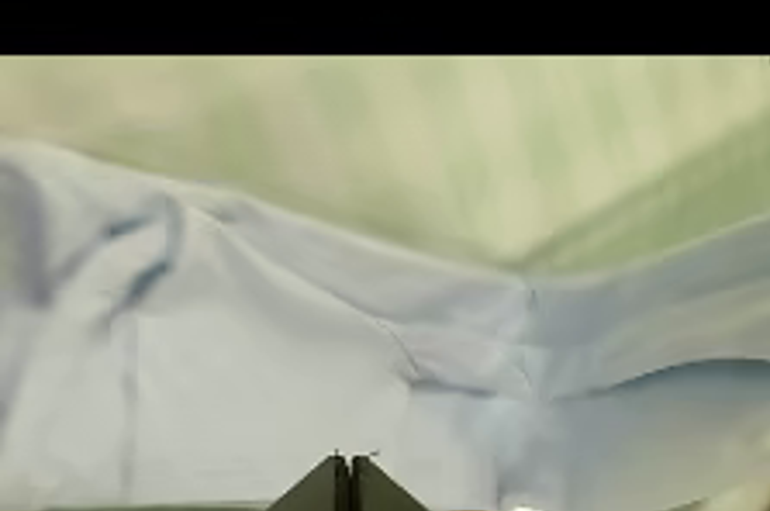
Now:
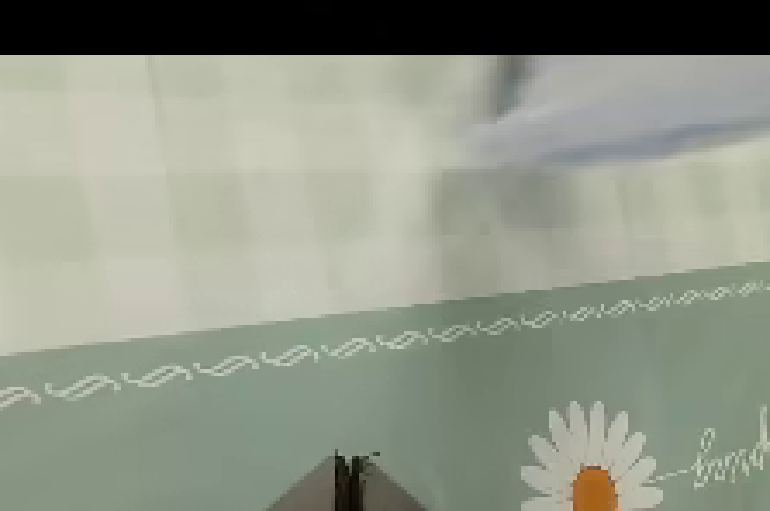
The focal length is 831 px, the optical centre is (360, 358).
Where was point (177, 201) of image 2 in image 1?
out of view
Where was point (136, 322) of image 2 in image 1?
out of view
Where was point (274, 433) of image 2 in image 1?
out of view
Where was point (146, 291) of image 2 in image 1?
out of view
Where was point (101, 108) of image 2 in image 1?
out of view
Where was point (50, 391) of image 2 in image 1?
out of view
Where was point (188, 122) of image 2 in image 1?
out of view
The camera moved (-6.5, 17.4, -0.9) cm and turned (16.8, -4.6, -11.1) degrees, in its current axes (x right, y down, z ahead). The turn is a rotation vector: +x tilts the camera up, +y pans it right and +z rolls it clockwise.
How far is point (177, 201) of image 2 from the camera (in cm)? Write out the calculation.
Same point in image 1: out of view, so can't triangulate
Depth by eye ≈ 40.2 cm
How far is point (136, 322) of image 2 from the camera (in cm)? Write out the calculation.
Same point in image 1: out of view, so can't triangulate
Depth by eye ≈ 38.3 cm
